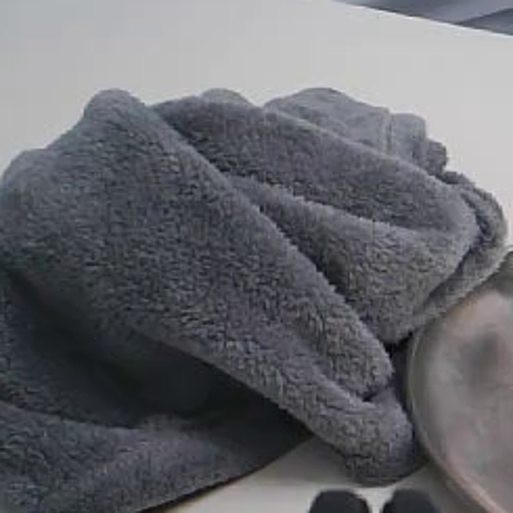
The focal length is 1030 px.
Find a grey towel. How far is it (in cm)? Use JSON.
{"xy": [183, 287], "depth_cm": 36.2}
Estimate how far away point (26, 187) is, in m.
0.395
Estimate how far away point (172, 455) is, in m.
0.372
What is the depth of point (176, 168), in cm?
36.9
